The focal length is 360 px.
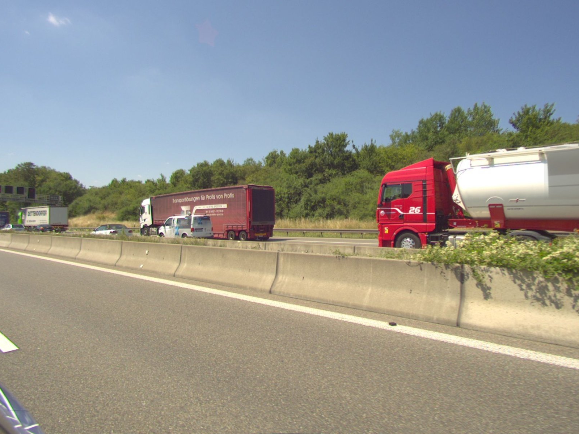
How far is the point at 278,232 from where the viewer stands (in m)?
27.3

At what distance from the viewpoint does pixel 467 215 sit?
13648 millimetres

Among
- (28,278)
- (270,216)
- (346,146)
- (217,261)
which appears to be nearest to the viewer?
(217,261)

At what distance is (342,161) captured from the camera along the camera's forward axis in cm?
4973

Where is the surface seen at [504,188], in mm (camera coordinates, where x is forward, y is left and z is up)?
(12019, -7137, 932)

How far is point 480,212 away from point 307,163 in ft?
123

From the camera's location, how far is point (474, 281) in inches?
192

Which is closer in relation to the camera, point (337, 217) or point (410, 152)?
point (337, 217)

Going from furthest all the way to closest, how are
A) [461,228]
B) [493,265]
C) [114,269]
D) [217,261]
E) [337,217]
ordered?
[337,217] > [461,228] > [114,269] > [217,261] > [493,265]

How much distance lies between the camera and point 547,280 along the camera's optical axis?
4.38 metres

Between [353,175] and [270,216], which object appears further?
[353,175]

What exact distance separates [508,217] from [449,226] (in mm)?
1883

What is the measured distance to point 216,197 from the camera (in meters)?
28.5

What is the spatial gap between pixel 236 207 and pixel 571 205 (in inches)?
799

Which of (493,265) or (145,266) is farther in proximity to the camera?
(145,266)

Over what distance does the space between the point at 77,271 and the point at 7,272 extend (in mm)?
2004

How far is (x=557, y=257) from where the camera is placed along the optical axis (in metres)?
4.48

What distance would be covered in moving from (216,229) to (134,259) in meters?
13.6

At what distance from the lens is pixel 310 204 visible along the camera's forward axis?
42.2m

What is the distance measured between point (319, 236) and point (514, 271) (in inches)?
1166

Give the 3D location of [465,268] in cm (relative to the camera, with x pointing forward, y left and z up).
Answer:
(496, -242, -68)

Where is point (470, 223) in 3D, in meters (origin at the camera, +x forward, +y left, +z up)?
(15.00, -7.53, -0.25)

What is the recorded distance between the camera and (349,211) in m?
40.5
